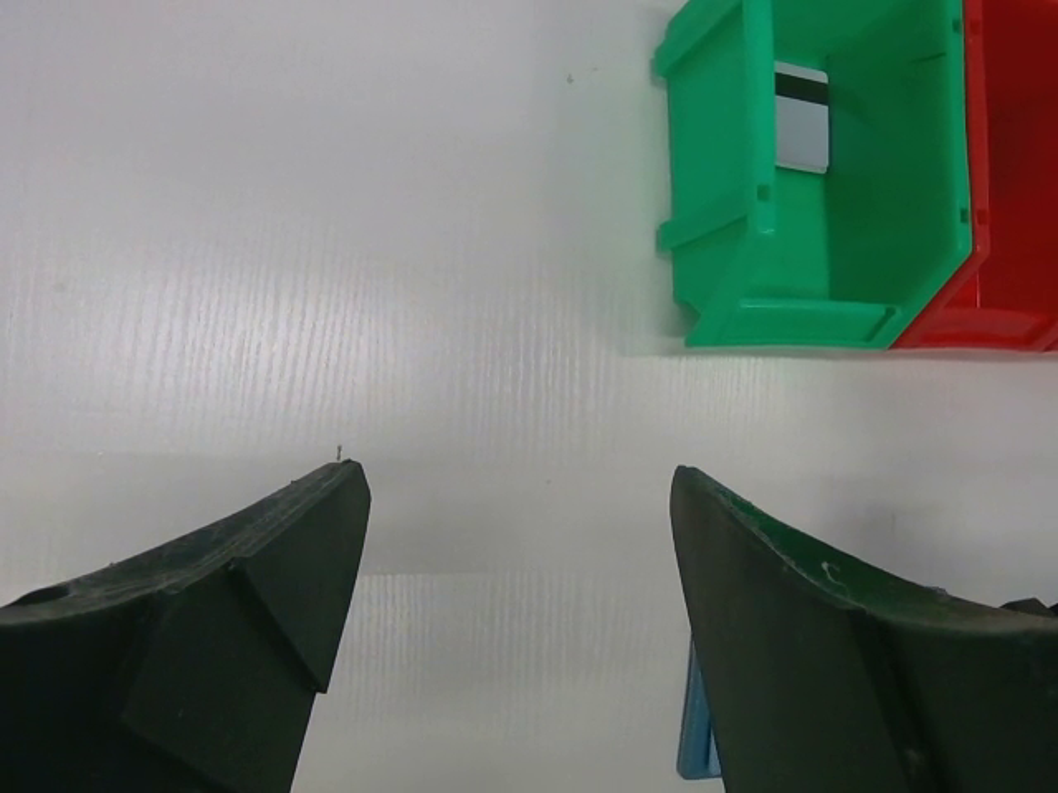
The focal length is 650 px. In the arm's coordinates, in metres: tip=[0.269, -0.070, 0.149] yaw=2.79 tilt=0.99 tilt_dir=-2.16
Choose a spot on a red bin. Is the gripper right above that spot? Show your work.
Red bin: at (1019, 172)
Where the gripper would land: (418, 455)
Offset right in the picture ≈ 0.345 m
Offset up in the picture ≈ 0.168 m
Picture right, in the arm's axes = (cos(yaw), sin(yaw)) = (cos(2.79), sin(2.79)) = (-0.939, 0.344)
Picture up, in the arm's axes = (-sin(yaw), cos(yaw)) = (-0.344, -0.939)
Move = offset right × picture right + offset up × picture up = 0.345 × (-0.939, 0.344) + 0.168 × (-0.344, -0.939) = (-0.382, -0.039) m
Target = tip + move = (0.269, -0.070) + (-0.382, -0.039) = (-0.113, -0.109) m
Length of the move = √((-0.382)² + (-0.039)²) = 0.384 m
Lined up (within 0.02 m)? 0.384 ≥ 0.02, so no
